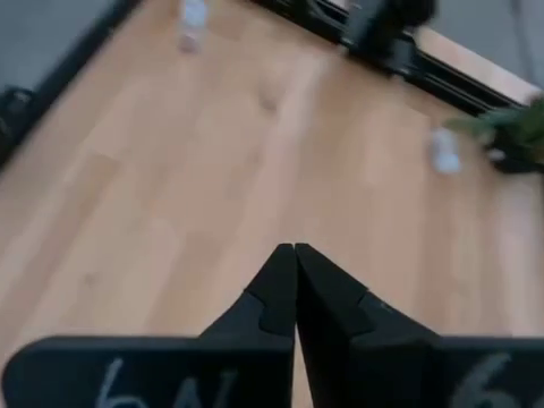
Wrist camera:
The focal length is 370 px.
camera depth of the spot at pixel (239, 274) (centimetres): 38.7
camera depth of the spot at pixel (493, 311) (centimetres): 48.4
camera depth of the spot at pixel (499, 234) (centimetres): 55.2
